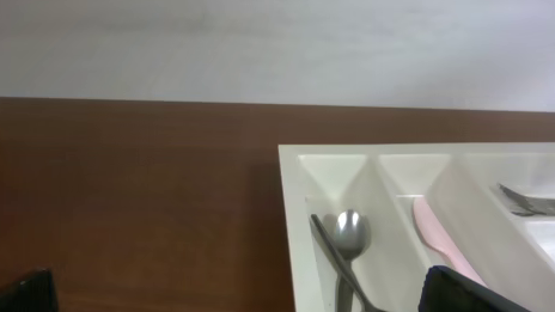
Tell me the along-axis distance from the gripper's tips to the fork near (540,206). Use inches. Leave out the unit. 9.8
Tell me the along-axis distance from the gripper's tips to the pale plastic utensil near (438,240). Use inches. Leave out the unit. 8.0
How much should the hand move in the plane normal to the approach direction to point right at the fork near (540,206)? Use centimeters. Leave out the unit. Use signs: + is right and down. (29.5, 14.3)
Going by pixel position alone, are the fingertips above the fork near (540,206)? no
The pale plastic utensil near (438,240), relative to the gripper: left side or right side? right
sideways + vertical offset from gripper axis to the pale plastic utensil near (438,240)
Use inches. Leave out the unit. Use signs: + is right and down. (6.9, 5.9)
